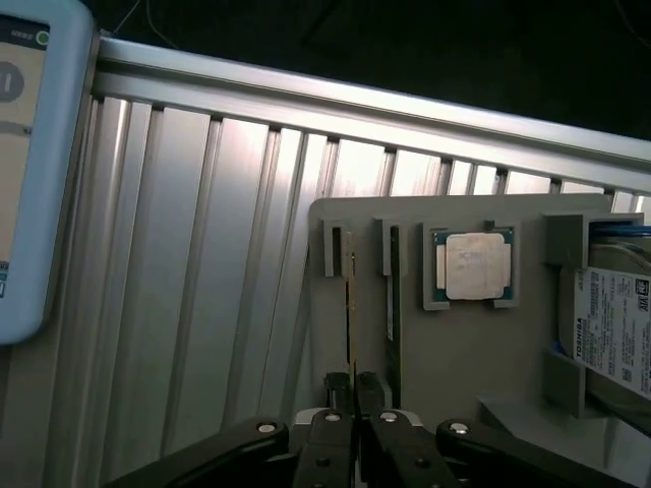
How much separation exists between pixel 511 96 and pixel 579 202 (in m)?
0.961

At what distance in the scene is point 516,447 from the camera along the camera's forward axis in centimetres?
8.9

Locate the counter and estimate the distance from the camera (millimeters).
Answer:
[203,255], 274 millimeters

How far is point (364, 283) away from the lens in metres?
0.270

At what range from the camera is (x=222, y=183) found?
27.1 cm

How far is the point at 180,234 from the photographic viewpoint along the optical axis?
0.892ft

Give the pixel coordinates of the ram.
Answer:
(352, 304)

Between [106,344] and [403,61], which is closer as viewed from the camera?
[106,344]

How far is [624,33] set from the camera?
3.632 ft

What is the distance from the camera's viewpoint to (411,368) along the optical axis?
10.81 inches

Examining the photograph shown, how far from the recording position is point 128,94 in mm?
266

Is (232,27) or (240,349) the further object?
(232,27)

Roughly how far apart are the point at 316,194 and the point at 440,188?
8.6 centimetres

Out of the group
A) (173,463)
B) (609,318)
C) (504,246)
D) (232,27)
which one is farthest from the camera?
(232,27)

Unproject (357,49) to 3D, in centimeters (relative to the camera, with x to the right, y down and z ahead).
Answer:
(8.9, -53.4, 106.4)

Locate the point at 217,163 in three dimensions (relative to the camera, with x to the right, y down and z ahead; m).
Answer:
(-0.073, -0.058, 0.271)

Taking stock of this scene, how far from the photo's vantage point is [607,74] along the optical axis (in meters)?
1.108

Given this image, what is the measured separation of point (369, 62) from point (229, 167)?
931 millimetres

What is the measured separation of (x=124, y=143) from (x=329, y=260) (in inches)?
6.28
